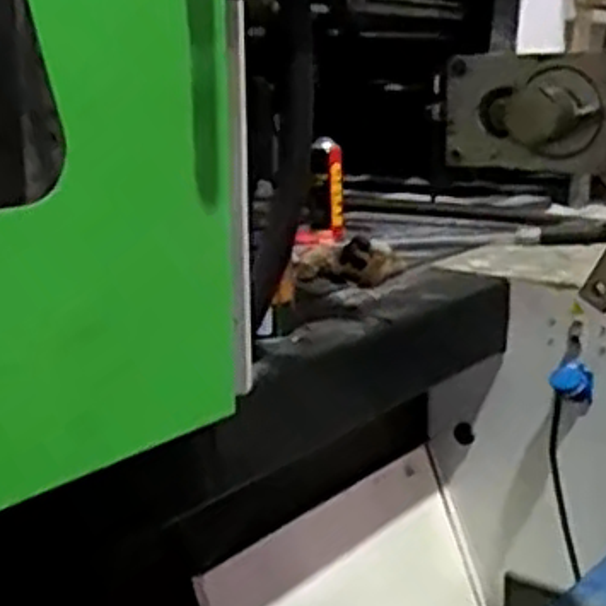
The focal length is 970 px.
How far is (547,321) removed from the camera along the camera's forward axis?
57.55 inches

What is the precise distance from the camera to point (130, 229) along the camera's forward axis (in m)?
0.75

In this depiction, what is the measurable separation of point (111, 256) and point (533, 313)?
885 millimetres

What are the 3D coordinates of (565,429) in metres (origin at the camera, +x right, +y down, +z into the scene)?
(0.385, 0.184, 1.439)

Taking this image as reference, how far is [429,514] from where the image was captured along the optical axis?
5.046 feet

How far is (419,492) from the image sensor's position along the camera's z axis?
155.1cm

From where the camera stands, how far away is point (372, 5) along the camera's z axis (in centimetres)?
169.2

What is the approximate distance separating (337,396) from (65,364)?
0.43 metres

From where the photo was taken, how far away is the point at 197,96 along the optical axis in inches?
31.96

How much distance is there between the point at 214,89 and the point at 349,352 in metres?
0.41

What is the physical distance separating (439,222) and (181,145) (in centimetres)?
120.6

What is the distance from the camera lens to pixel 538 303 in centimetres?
146.3

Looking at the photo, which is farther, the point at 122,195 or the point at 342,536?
the point at 342,536

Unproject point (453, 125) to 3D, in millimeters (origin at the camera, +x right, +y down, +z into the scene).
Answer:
(94, -112, 603)

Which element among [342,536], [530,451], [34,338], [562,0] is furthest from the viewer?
[562,0]

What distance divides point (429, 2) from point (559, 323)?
0.70 m

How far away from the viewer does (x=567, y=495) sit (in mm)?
1466

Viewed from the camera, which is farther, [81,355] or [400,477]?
[400,477]

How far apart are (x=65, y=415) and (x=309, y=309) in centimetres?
56.2

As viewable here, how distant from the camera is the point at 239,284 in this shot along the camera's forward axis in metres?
0.89

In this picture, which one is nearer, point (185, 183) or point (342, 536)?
point (185, 183)

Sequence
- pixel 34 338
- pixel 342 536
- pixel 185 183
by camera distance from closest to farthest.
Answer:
pixel 34 338
pixel 185 183
pixel 342 536

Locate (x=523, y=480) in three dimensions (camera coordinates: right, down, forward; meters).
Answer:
(0.340, 0.273, 1.522)
